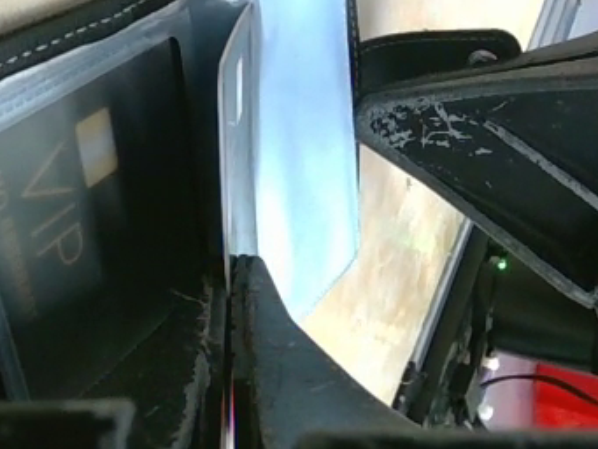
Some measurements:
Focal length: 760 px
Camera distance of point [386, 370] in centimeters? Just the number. 32.1
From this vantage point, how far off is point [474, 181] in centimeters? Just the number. 21.0
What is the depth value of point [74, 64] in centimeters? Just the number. 11.6
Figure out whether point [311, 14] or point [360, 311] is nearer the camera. point [311, 14]
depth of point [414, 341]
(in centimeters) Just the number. 35.0
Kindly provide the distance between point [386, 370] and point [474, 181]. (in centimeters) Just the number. 13.2
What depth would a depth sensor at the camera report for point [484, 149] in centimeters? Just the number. 20.4
